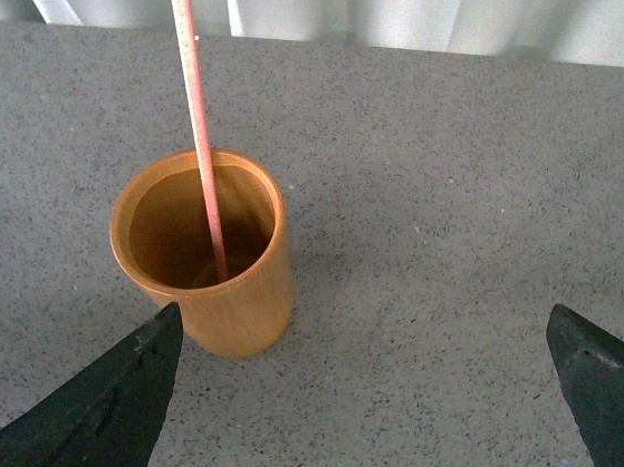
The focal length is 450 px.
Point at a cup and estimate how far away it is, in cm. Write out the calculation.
Location: (234, 317)
Edges: (118, 261), (288, 246)
Apparent size = √((288 − 118)² + (261 − 246)²) = 171 px
Physical size ≈ 7.8 cm
Depth = focal length × physical size / apparent size = 450 × 7.8 / 171 = 20.5 cm
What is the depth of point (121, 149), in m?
0.392
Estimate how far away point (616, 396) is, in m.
0.078
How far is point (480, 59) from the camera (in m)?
0.449
